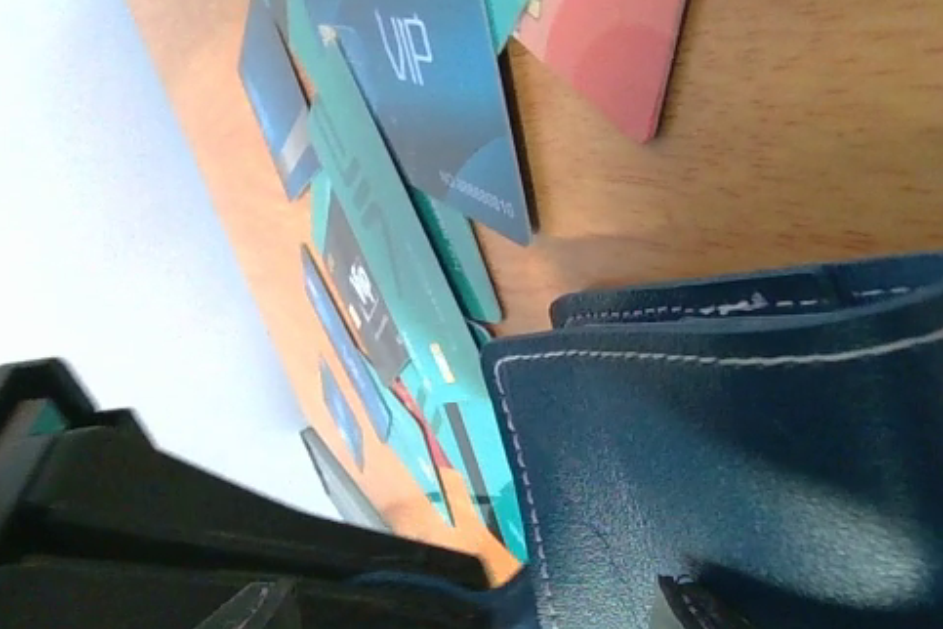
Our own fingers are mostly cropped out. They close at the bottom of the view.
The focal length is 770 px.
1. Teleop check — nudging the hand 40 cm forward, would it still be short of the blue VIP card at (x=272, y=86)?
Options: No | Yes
No
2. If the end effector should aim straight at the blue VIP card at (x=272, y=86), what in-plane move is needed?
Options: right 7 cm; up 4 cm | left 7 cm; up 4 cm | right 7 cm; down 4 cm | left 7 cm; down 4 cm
left 7 cm; up 4 cm
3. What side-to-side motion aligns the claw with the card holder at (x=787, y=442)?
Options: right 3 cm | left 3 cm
right 3 cm
